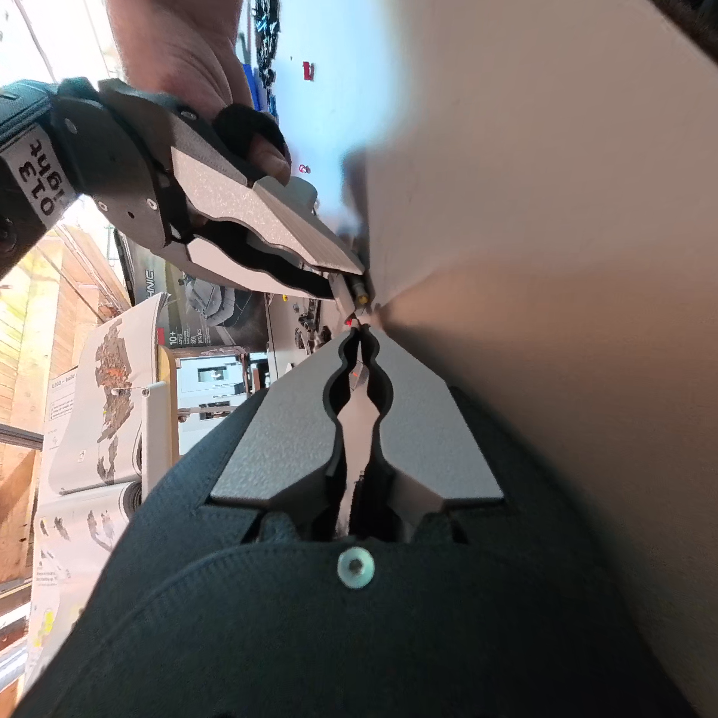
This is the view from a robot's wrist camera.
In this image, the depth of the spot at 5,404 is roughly 357.3cm.
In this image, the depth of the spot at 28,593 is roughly 278.4cm.
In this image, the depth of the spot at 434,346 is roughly 11.4cm.
